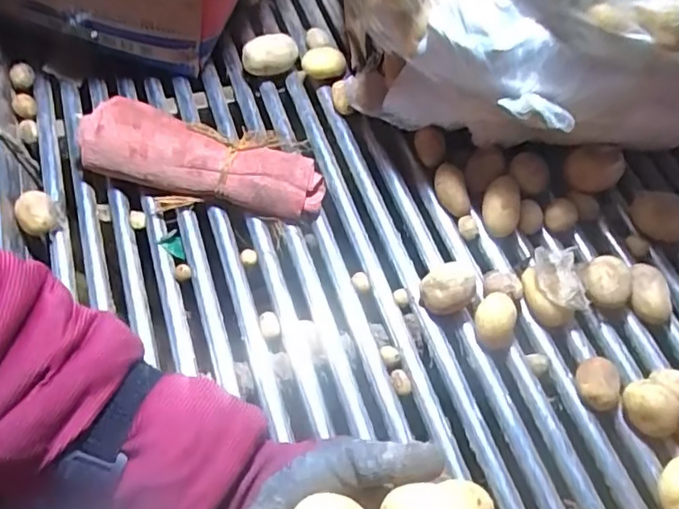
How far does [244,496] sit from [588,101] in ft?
1.340

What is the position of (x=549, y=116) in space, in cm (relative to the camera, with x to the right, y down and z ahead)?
(16.4, -10.8, 43.9)

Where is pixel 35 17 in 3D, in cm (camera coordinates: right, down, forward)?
(-31.7, -24.7, 58.5)

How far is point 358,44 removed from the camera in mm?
673

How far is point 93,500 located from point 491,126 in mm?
458

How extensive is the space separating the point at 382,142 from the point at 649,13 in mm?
291

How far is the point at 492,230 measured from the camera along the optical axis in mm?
550

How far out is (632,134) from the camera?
1.715 ft

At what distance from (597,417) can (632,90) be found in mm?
275

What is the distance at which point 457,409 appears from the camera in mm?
484

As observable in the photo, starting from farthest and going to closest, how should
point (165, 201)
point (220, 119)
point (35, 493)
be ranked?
point (220, 119), point (165, 201), point (35, 493)

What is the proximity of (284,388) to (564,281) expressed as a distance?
26.7 cm

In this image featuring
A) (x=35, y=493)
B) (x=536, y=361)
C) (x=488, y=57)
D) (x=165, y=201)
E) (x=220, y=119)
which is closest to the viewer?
(x=35, y=493)

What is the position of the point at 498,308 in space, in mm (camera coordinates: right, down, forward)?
(138, 47, 491)

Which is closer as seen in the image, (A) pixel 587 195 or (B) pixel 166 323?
(B) pixel 166 323

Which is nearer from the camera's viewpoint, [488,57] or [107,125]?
[488,57]

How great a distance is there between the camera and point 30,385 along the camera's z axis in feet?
1.061

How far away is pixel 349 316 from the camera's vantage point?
53.4cm

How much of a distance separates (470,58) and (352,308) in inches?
9.59

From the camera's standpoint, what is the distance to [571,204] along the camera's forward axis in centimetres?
56.1

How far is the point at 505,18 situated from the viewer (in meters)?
0.459

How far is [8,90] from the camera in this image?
0.601 m

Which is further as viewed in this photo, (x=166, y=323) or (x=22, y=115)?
(x=22, y=115)
